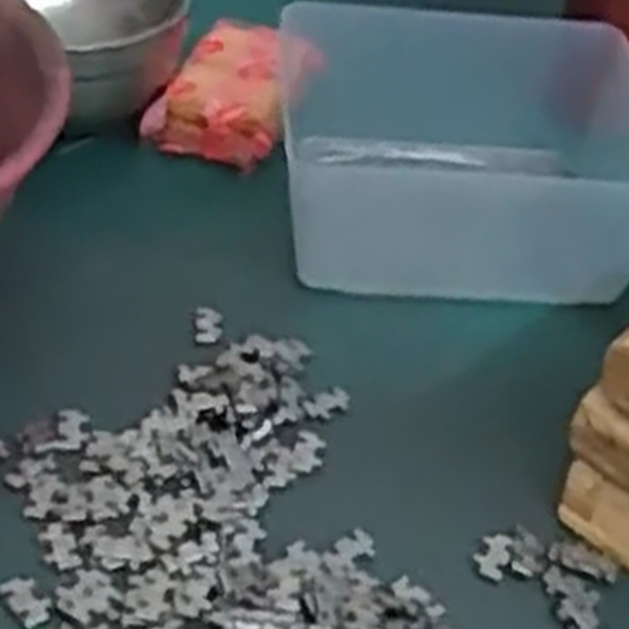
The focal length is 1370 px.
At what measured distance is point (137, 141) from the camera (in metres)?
0.608

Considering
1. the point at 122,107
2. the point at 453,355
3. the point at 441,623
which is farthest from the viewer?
the point at 122,107

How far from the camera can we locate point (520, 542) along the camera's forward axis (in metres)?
0.446

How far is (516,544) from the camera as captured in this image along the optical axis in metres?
0.444

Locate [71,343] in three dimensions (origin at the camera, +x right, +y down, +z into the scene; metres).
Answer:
(-0.090, 0.011, 0.513)

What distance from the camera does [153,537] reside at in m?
0.430

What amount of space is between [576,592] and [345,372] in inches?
4.74

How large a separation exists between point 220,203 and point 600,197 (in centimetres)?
16.3

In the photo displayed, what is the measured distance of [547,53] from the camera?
60.4 cm

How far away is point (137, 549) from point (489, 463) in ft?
0.419

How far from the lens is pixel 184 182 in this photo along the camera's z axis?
595 mm

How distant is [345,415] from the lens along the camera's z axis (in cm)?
49.0

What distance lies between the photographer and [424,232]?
533mm

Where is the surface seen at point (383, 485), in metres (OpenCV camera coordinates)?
(0.023, 0.057, 0.466)

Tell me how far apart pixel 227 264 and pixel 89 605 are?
17.3 cm

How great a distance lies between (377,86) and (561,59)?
0.274 feet

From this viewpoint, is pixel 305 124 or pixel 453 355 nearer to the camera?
pixel 453 355

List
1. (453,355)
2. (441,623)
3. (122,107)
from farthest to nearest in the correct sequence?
(122,107) > (453,355) > (441,623)

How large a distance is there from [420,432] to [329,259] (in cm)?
8.5

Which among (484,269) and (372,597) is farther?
(484,269)

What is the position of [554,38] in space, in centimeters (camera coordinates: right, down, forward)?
(10.7, -12.3, 60.2)

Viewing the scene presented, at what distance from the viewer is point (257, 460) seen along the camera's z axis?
0.460 metres
